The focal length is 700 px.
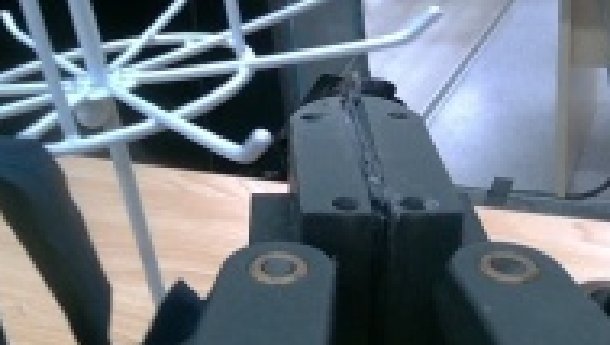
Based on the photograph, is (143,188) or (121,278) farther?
(143,188)

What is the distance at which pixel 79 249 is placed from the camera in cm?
17.3

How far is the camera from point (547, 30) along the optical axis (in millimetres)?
2590

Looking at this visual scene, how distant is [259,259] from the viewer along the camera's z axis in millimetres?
75

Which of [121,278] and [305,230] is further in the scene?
[121,278]

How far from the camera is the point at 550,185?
1.703 metres

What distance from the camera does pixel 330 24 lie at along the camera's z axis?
196.6 centimetres

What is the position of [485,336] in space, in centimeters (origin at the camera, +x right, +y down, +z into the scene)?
(1.6, 1.5, 6.5)

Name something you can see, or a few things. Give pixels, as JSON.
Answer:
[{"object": "black band", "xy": [43, 220]}]

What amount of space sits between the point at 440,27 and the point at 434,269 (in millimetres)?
2818

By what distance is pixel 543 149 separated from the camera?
6.049ft

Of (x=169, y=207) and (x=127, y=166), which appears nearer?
(x=127, y=166)

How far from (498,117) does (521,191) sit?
402 mm

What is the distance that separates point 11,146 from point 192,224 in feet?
1.174

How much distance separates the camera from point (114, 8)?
144.8 cm

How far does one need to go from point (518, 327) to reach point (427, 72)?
241.1 cm

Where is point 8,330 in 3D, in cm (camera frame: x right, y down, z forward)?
(-18.4, 9.8, 43.9)

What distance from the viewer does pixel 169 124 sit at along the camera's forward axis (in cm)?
17.4
